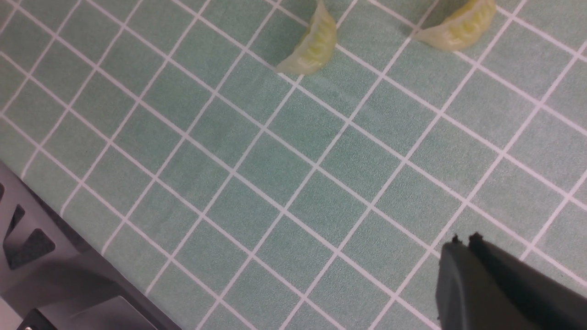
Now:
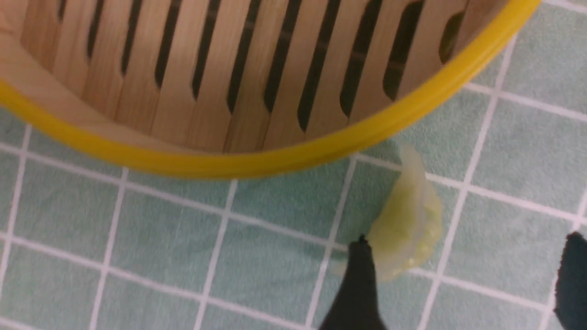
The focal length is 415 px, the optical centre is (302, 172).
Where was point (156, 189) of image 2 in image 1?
out of view
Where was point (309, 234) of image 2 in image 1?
[406, 19]
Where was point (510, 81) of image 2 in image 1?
out of view
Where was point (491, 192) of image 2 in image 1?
[526, 24]
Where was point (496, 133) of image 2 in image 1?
out of view
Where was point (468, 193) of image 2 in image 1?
[512, 21]
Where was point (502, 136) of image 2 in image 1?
out of view
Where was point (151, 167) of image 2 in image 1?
out of view
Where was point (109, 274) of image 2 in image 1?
[277, 10]
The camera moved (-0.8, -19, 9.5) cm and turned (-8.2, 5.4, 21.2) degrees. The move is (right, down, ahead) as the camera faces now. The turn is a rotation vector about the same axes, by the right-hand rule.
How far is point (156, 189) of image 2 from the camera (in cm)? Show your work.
Same point in image 1: out of view, so can't triangulate
Depth: about 18.7 cm
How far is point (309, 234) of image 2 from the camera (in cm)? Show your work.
Same point in image 1: (406, 19)
Lens distortion: small
With the camera's turn undone = (406, 19) rotated by (8.2, -5.4, -21.2) degrees = (295, -71)
Disparity in y = -71 - 234 = -305 px
Pixels from centre = -71 - 172 = -243 px
Depth = (focal length * move down - pixels from centre * move ahead) / disparity = (415 * (-19) - (-243) * 9.5) / (-305) = (-7885 - (-2308.5)) / (-305) = -5576.5 / (-305) = 18.3 cm
